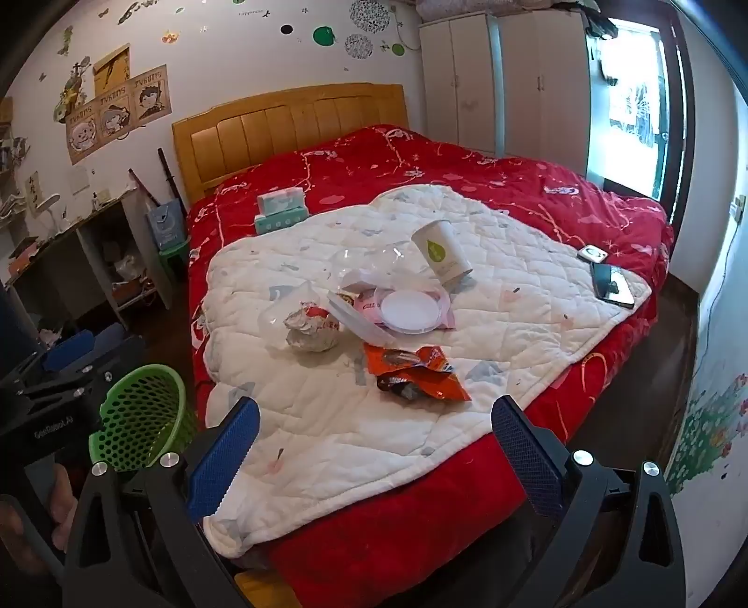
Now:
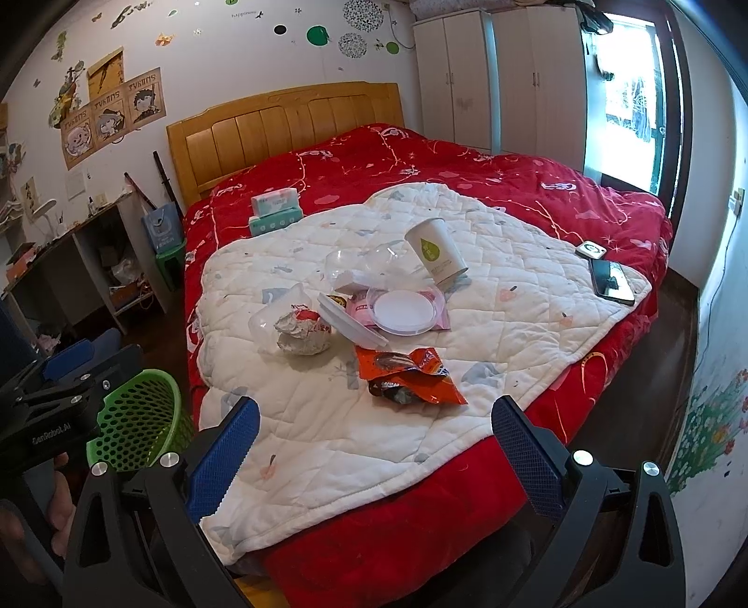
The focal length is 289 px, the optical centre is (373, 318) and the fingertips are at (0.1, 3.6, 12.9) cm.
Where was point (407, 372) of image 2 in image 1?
[413, 368]
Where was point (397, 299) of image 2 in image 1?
[403, 298]
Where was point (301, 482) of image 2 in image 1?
[310, 475]
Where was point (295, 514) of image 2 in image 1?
[304, 506]
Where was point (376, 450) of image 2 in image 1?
[384, 444]
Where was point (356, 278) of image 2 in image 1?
[364, 277]
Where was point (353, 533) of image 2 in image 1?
[361, 524]
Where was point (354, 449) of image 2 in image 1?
[362, 443]
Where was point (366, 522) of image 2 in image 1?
[374, 513]
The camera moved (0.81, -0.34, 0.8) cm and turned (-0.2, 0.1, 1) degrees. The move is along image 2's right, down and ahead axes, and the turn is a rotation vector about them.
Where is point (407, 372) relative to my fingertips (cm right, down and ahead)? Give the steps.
In image 1: (413, 368)
Lens distortion: small
Corrected for the turn = (413, 368) rotated by (0.2, -0.1, -1) degrees = (413, 366)
Disparity in x = 413 - 407 = 6 px, too small to triangulate
Estimated depth ≈ 25.5 cm
Right of the camera = (x - centre x) × depth / focal length = (407 - 373) × 25.5 / 289 = 3.0 cm
Down from the camera = (y - centre y) × depth / focal length = (372 - 318) × 25.5 / 289 = 4.8 cm
From the fingertips = (right, down, depth) - fingertips = (3.0, 4.8, 25.5) - (0.1, 3.6, 12.9) = (2.9, 1.2, 12.6) cm
Is that point where the fingertips would close? no
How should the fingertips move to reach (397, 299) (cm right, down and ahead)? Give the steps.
In image 1: (403, 298)
Lens distortion: small
Corrected for the turn = (403, 298) rotated by (0.2, -0.1, -1) degrees = (402, 296)
Disparity in x = 402 - 397 = 5 px, too small to triangulate
Estimated depth ≈ 37.0 cm
Right of the camera = (x - centre x) × depth / focal length = (397 - 373) × 37.0 / 289 = 3.1 cm
Down from the camera = (y - centre y) × depth / focal length = (299 - 318) × 37.0 / 289 = -2.4 cm
From the fingertips = (right, down, depth) - fingertips = (3.1, -2.4, 37.0) - (0.1, 3.6, 12.9) = (3.0, -6.0, 24.1) cm
Is that point where the fingertips would close? no
